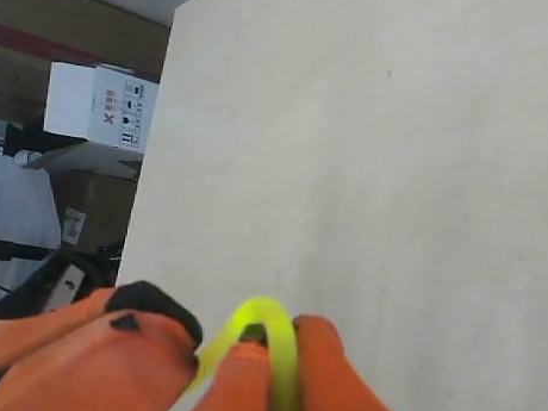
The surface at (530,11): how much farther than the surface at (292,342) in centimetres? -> 27.9 centimeters
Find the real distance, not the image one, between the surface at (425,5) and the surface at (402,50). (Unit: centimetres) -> 3.8 centimeters
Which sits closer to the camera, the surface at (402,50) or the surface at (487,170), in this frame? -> The surface at (487,170)
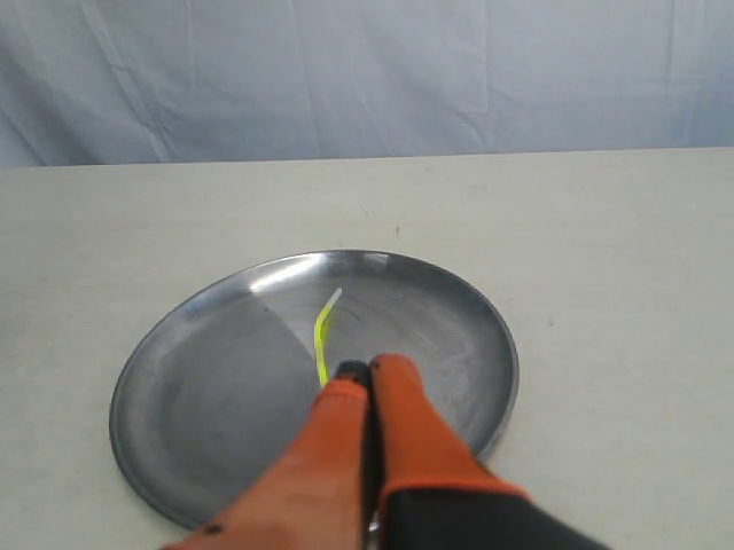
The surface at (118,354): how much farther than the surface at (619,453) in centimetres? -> 11.2 centimeters
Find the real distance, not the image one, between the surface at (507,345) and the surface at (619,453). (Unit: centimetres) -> 8.8 centimeters
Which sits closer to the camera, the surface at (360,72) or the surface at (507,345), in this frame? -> The surface at (507,345)
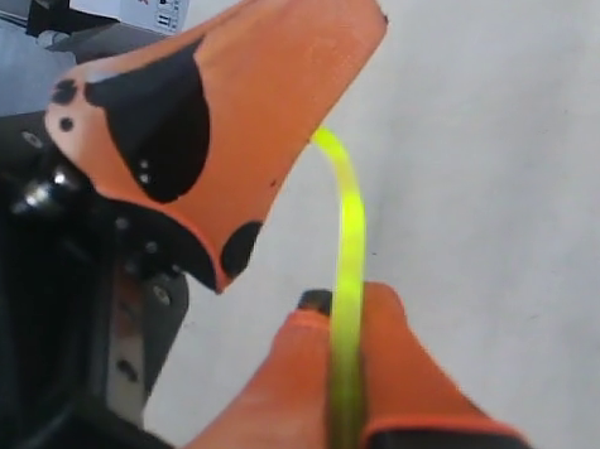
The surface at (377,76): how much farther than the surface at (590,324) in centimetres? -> 16.8 centimeters
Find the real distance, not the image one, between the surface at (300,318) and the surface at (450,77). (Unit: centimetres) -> 33.7 centimeters
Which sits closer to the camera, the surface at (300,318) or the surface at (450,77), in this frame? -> The surface at (300,318)
